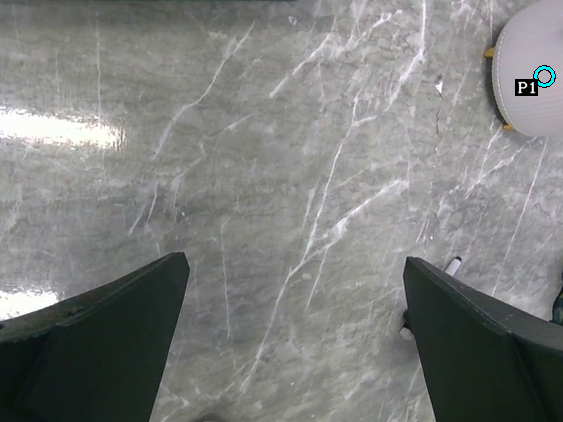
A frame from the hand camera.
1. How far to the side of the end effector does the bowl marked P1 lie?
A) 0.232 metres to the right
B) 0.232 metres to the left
A
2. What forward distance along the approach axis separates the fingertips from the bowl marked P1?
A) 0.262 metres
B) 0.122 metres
A
